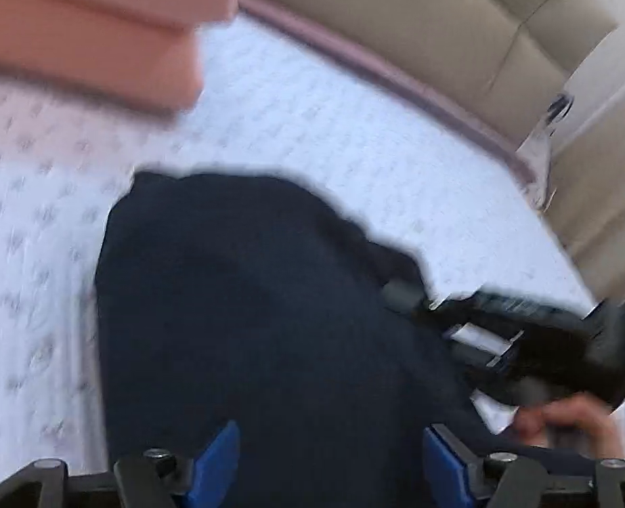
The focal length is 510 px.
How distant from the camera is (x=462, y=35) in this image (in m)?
1.11

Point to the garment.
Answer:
(268,345)

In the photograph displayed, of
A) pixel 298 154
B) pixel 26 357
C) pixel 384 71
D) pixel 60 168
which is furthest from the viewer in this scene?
pixel 384 71

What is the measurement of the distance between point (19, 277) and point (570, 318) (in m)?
0.33

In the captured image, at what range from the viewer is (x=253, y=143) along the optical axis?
22.01 inches

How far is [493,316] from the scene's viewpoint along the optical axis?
26.3 centimetres

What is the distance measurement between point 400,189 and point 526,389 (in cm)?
49.2

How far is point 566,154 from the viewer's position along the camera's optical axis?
70.01 inches

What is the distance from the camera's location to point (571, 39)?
1.23 m

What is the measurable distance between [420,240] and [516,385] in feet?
1.27

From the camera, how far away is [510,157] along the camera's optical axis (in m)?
1.37

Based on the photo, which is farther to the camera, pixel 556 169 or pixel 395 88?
pixel 556 169

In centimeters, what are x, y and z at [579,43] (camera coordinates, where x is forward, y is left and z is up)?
(124.3, -77.3, 64.8)

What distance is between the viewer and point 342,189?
613 mm

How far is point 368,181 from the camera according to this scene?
68.1cm

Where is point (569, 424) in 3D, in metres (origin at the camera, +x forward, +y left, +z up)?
(0.259, -0.153, -0.099)

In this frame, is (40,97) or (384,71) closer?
(40,97)

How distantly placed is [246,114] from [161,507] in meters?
0.57
